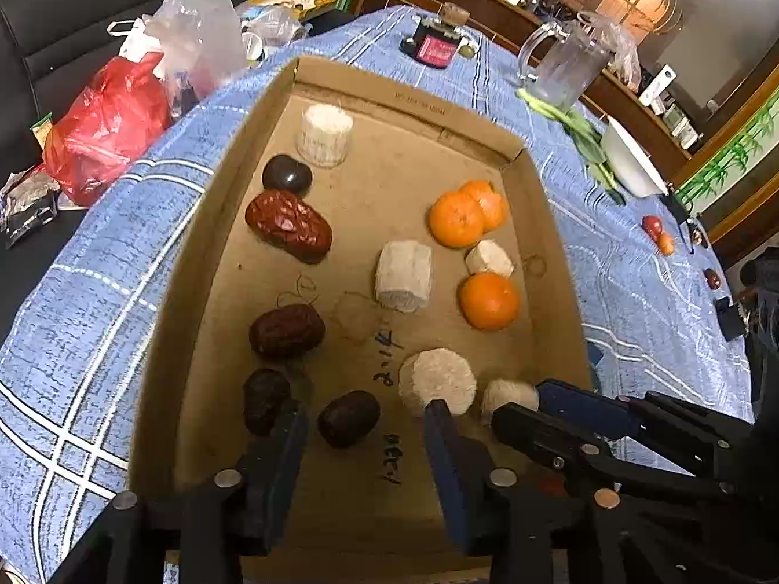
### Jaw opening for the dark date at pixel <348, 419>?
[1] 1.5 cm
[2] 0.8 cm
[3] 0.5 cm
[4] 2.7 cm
4

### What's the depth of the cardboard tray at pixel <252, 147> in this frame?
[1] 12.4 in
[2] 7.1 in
2

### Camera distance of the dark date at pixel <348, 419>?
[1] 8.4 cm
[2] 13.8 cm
2

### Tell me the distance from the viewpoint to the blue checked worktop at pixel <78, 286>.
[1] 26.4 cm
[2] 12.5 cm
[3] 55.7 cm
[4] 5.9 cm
2

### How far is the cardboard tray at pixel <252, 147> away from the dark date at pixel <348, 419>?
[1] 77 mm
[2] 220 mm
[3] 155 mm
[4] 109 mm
3

